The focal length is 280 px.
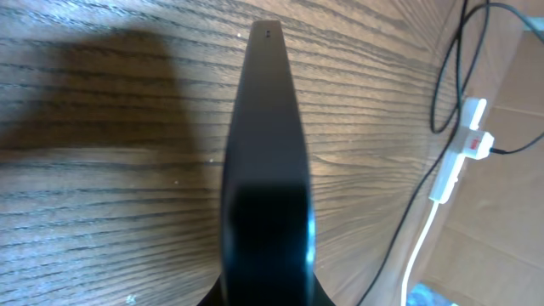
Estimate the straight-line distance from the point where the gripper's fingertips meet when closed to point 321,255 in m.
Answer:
0.188

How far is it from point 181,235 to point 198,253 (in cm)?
1.9

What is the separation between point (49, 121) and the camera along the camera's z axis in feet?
0.280

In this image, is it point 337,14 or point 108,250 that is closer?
point 108,250

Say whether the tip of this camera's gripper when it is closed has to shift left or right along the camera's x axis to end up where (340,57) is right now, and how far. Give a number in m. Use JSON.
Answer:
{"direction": "right", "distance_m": 0.046}

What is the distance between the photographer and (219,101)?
12.8cm

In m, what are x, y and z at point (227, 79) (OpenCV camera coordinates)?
(-0.021, -0.034, 0.126)

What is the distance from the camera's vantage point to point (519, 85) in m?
0.765

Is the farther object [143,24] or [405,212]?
[405,212]

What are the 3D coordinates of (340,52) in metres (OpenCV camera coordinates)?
(0.044, -0.067, 0.181)

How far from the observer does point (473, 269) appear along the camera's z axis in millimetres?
828

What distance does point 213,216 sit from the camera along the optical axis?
0.486 ft

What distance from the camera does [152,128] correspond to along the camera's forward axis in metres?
0.109

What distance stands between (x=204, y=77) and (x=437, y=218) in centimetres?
80.0

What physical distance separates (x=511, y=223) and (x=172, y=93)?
997 millimetres

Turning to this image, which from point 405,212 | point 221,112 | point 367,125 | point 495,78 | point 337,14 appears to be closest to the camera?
point 221,112

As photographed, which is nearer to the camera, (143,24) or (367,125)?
(143,24)

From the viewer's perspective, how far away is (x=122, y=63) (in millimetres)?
94

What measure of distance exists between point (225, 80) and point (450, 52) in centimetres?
33.2

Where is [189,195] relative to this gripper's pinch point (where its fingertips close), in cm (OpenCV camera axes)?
(-3.9, -1.4, 3.7)

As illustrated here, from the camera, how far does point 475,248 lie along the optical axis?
2.706 feet

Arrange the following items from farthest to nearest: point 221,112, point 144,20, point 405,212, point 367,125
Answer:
1. point 405,212
2. point 367,125
3. point 221,112
4. point 144,20

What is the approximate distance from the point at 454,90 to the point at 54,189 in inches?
19.45

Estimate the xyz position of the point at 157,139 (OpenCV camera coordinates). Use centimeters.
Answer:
(-4.7, -0.6, 11.2)

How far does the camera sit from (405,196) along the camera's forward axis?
1.377 ft

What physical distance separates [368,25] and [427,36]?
126 millimetres

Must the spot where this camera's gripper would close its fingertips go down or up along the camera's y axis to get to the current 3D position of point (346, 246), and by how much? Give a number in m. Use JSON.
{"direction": "down", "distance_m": 0.069}
